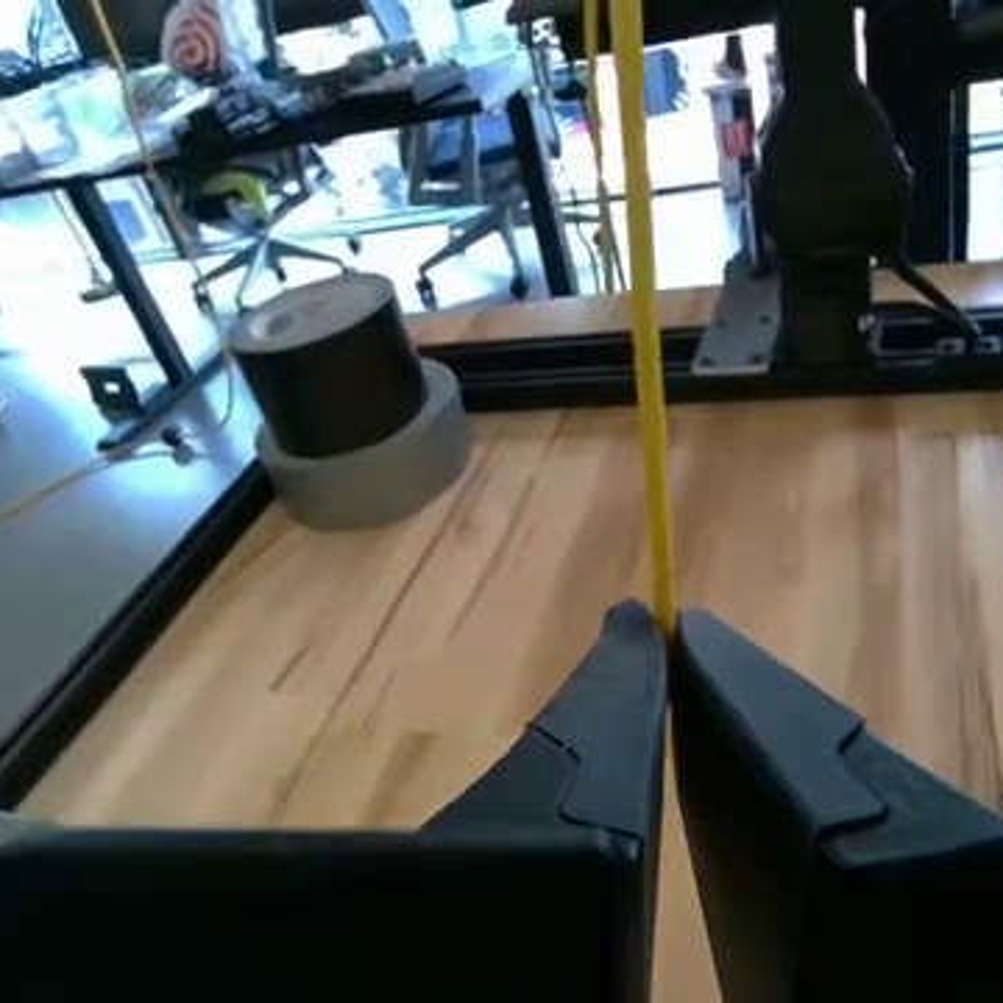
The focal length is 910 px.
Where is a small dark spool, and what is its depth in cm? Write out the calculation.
Position in the image: (321, 344)
Edges: (254, 393), (407, 340)
Apparent size = sqrt((407 - 254)**2 + (393 - 340)**2) = 162 px
Physical size ~ 9.9 cm
Depth = focal length * physical size / apparent size = 910 * 9.9 / 162 = 55.6 cm
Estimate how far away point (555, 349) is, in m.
0.652
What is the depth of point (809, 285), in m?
0.535
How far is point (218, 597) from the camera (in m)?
0.533
